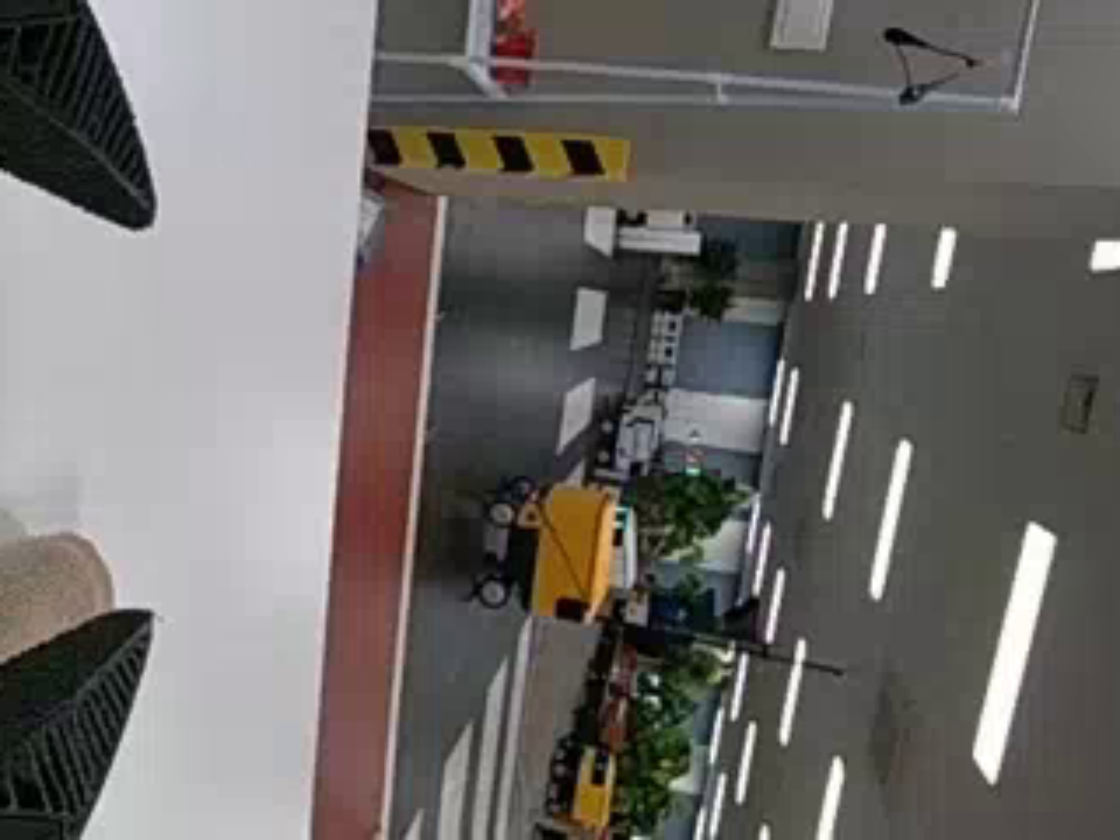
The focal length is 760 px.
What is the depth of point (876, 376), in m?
7.103
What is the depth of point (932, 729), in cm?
438.6
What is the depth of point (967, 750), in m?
3.857
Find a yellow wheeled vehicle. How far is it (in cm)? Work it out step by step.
Pixel: (551, 558)
Endpoints: (539, 612), (557, 488)
Apparent size = sqrt((557 - 539)**2 + (612 - 488)**2) = 125 px
Physical size ~ 72.9 cm
Distance from the camera = focal length * physical size / apparent size = 760 * 72.9 / 125 = 443.2 cm
